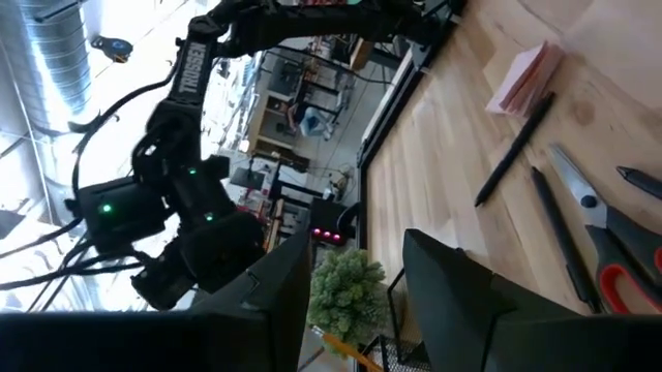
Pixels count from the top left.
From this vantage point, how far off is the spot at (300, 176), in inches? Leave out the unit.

197.5

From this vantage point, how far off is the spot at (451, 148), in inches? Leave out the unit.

19.8

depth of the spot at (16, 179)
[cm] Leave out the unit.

264.6

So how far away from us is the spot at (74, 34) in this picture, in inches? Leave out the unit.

94.7

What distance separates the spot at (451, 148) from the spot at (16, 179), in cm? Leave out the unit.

345.3

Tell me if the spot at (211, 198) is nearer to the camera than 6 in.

no

